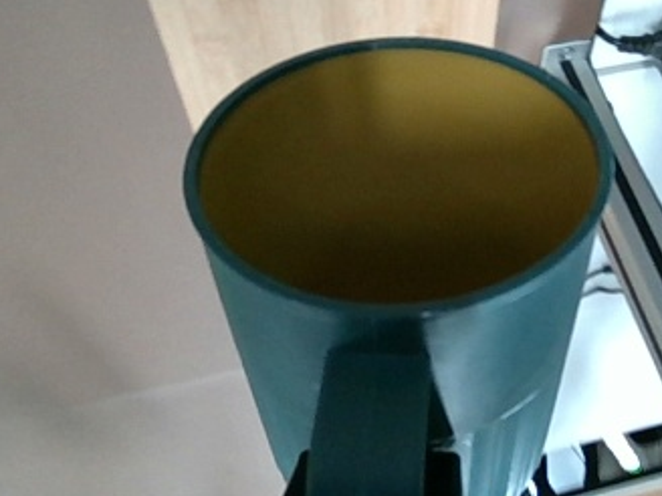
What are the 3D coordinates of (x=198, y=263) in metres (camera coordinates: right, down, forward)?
(-0.129, 0.015, 0.800)

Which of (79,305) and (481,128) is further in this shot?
(79,305)

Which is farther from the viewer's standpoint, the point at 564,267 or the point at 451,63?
the point at 451,63

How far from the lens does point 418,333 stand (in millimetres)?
130

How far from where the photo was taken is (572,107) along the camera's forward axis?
0.157m

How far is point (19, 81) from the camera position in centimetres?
57.1

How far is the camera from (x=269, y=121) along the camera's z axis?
178 millimetres

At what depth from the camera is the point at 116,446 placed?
114.9cm

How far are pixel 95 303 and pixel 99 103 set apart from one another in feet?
0.946

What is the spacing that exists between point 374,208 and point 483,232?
0.029 m

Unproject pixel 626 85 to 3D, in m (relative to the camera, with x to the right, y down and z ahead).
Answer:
(0.271, -0.149, 0.689)

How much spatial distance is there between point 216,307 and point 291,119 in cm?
71.3

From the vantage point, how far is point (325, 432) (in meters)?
0.125

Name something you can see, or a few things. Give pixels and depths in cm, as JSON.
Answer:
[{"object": "cup", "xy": [398, 174], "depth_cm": 19.7}]

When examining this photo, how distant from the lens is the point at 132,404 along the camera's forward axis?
1.045m

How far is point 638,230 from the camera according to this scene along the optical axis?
1.764 ft

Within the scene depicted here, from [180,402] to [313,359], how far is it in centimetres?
96.8

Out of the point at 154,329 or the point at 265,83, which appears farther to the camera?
the point at 154,329
